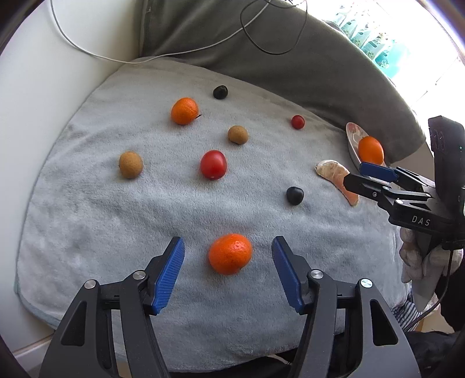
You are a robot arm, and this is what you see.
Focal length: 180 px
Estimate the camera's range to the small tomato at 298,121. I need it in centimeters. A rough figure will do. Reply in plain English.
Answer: Measured from the camera, the small tomato at 298,121 is 28 cm away.
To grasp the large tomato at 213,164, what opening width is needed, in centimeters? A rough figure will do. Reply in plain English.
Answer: The true width of the large tomato at 213,164 is 3 cm.
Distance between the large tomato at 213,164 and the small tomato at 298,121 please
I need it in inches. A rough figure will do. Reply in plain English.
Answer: The real-world distance between the large tomato at 213,164 and the small tomato at 298,121 is approximately 8 in.
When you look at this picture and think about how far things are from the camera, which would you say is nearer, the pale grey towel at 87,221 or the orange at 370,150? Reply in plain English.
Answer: Looking at the pale grey towel at 87,221 and the orange at 370,150, what sits nearer the lens is the pale grey towel.
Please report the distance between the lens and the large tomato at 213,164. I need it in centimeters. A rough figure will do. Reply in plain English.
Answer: The range from the camera to the large tomato at 213,164 is 19 cm.
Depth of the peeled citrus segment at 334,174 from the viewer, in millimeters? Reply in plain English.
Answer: The peeled citrus segment at 334,174 has a depth from the camera of 262 mm.
